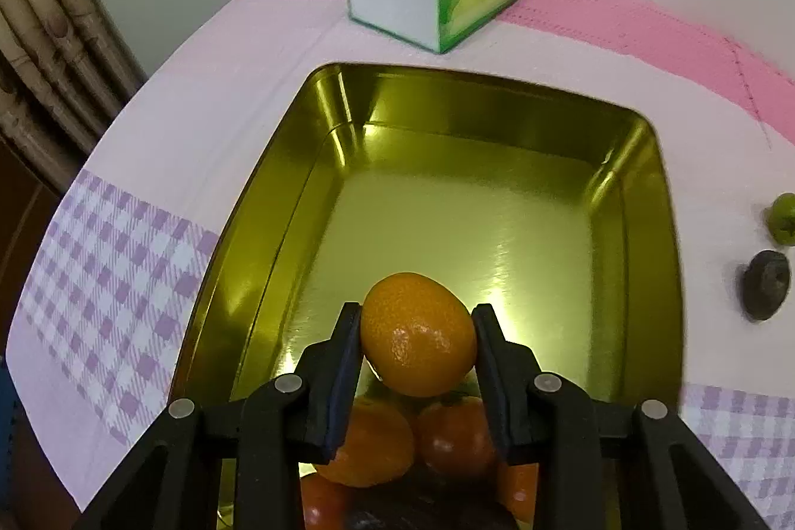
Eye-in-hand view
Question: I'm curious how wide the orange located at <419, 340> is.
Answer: Looks like 33 mm.

